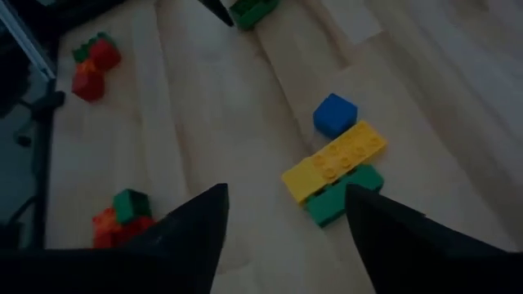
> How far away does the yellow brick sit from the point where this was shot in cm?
23.6 centimeters
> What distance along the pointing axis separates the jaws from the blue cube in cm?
14.5 centimeters
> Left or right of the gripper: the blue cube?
right
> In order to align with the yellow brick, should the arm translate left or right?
right
